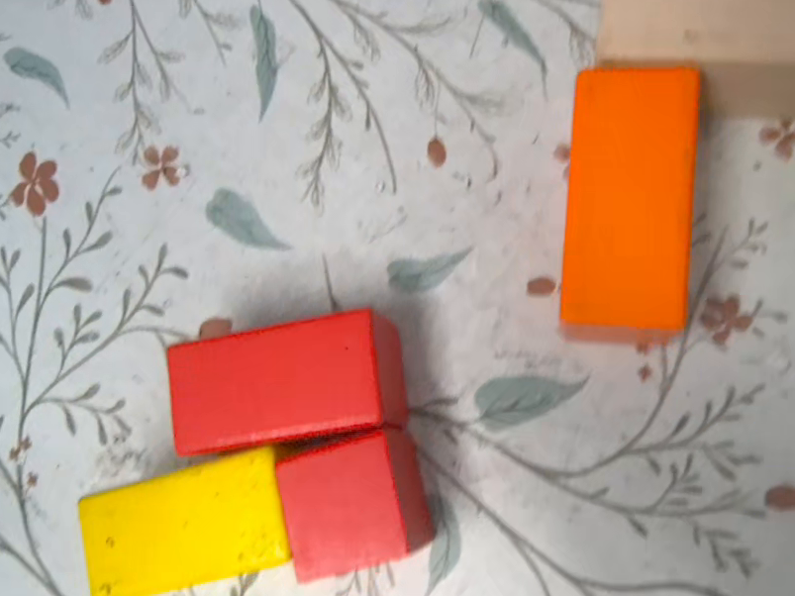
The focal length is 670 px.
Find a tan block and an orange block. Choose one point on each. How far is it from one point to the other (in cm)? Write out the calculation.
Tan block: pixel (746, 7), depth ≈ 15.7 cm
Orange block: pixel (635, 111), depth ≈ 16.0 cm
Gap in the image plane ≈ 3.4 cm
Depth gap = 16.0 - 15.7 = 0.3 cm
Total distance = √(gap in the image plane² + depth gap²) = √(3.4² + 0.3²) = 3.4 cm
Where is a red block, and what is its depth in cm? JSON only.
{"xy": [311, 378], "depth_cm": 16.9}
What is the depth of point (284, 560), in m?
0.167
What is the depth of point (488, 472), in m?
0.188
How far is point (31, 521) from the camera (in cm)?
21.2
